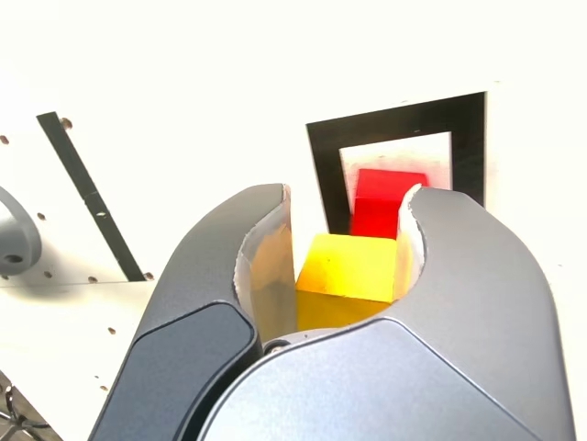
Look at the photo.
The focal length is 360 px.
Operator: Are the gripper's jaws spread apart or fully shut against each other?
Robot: Spread apart
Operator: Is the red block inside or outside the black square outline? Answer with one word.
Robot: Inside
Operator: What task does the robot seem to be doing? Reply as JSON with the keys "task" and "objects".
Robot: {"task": "picking up or placing blocks", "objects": ["yellow block", "red block"]}
Operator: Please determine how far apart the red cube at column 383, row 200 and pixel column 450, row 50 are. (in inches)
Robot: roughly 3.2in
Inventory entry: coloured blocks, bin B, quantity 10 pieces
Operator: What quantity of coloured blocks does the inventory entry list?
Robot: 10 pieces
Operator: Between pixel column 450, row 50 and pixel column 140, row 46, how much farther out is the latter in inches?
Robot: roughly 1.3in
Operator: Camera-to-pixel column 556, row 283 range in inches?
Robot: roughly 9.0in
